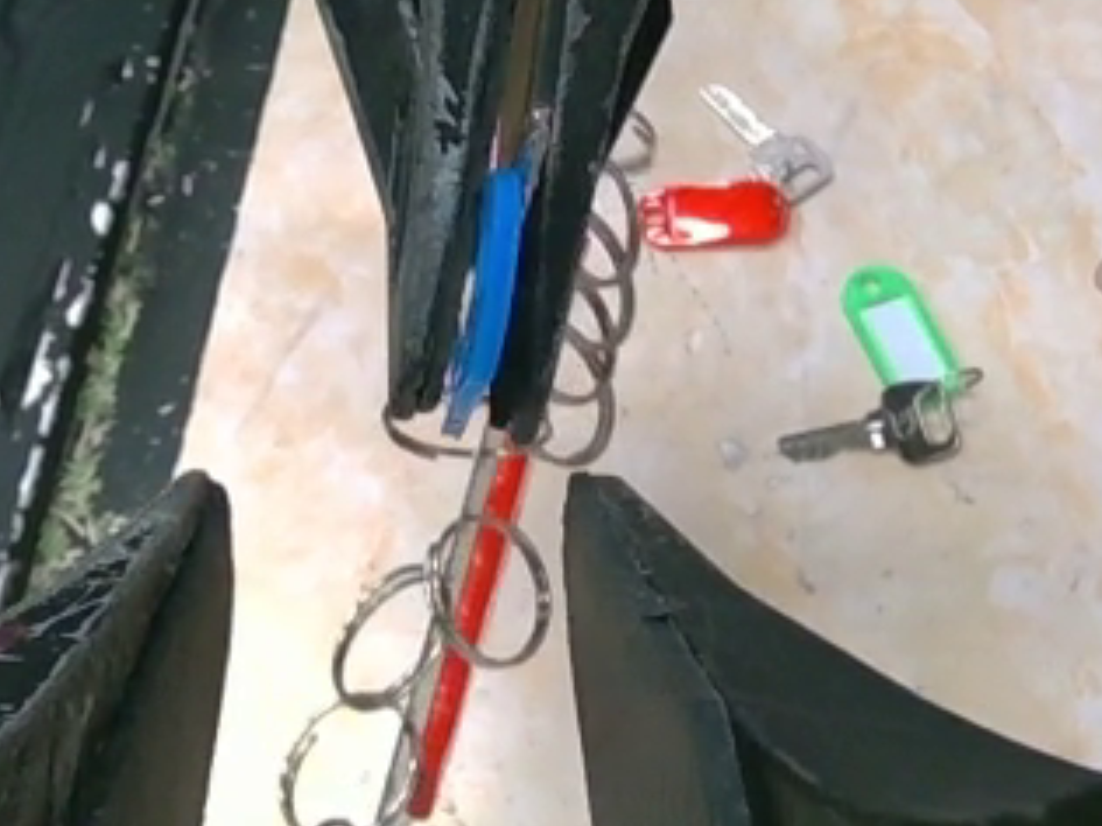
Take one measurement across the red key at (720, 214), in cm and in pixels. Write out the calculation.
Physical size ≈ 4.6 cm
Edges: (641, 218), (788, 211)
Size in the image = √((788 - 641)² + (218 - 211)²) = 147 px
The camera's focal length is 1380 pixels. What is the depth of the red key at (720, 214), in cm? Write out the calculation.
Depth = focal length · physical size / size in the image = 1380 · 4.6 / 147 = 43.2 cm
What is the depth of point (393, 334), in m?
0.152
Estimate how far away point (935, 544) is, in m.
0.389
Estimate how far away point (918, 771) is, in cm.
7.1
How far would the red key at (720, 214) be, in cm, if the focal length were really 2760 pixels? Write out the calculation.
Depth = focal length · physical size / size in the image = 2760 · 4.6 / 147 = 86.4 cm
